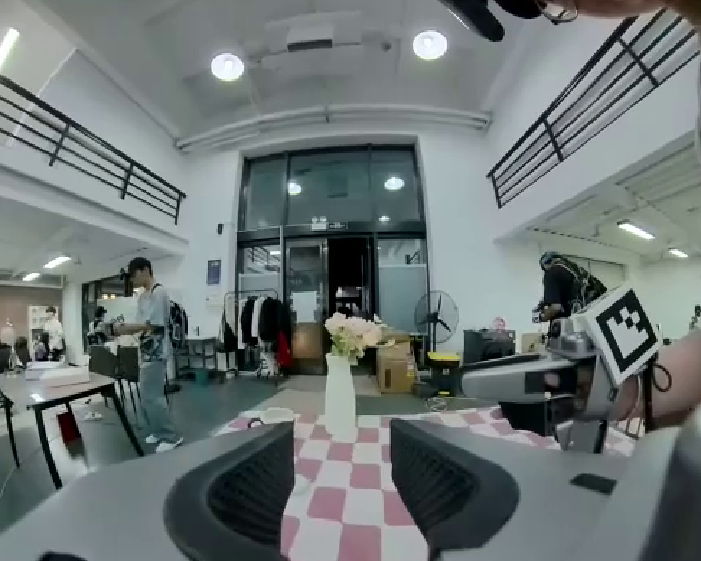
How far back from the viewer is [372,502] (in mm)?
272

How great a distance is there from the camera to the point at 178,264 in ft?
10.900

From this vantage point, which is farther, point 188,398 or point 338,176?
point 338,176

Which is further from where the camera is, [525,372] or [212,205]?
[212,205]

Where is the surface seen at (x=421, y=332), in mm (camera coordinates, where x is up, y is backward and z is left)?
(-794, -3253, -1126)

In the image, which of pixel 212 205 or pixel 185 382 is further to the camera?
pixel 212 205

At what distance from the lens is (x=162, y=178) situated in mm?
2911

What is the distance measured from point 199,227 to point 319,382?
3.409 m

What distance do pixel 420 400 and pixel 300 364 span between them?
2.050 meters

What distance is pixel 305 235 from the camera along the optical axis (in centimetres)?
372.4

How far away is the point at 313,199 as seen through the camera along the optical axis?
3.876 meters

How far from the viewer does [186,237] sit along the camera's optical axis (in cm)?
338.6

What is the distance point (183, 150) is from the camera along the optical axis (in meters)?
3.399

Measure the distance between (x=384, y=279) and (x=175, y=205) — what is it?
4.005 m

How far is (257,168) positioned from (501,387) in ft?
16.238

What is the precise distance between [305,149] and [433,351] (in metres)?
4.271

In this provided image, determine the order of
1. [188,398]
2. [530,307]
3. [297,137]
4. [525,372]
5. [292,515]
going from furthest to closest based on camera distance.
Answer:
1. [297,137]
2. [530,307]
3. [188,398]
4. [292,515]
5. [525,372]

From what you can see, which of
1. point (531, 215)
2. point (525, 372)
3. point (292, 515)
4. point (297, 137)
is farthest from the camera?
point (297, 137)

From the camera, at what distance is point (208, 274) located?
10.831 ft

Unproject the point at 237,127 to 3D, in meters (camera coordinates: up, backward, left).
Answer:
(2.824, -3.341, 1.972)

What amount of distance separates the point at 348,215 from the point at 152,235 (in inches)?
126.55

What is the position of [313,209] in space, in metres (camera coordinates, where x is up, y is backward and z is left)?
(1.271, -3.840, 0.645)

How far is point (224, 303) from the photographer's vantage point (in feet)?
10.522
